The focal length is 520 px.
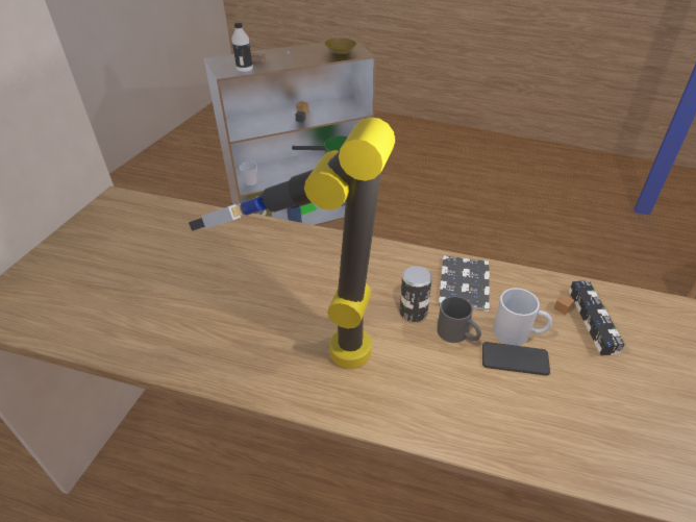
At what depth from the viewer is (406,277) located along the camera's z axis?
1.122 meters

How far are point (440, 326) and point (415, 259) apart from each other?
26.2 cm

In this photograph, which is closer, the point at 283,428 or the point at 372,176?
the point at 372,176

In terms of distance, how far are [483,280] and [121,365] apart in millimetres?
842

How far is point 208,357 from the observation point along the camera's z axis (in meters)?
1.124

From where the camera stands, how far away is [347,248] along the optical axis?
900 mm

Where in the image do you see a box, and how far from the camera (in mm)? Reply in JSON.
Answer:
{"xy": [596, 319], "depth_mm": 1132}

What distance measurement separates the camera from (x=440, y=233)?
2.707 m

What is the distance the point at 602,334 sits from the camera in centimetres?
109.8

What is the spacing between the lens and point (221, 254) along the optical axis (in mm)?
1378

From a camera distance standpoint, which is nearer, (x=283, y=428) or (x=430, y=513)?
(x=430, y=513)

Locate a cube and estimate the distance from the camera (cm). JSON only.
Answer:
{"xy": [564, 304], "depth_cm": 117.8}

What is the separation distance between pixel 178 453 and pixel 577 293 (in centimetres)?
140.9

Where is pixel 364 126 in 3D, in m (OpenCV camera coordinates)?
(0.025, -0.200, 0.771)

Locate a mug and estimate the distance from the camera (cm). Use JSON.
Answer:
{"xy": [517, 324], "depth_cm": 108.3}

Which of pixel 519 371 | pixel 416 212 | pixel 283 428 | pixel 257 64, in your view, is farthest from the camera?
pixel 416 212

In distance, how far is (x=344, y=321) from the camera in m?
1.007

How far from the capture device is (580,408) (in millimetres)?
1004

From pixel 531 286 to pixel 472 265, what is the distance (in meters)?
0.156

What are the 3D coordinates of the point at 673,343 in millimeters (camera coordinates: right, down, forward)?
(733, 185, 1121)
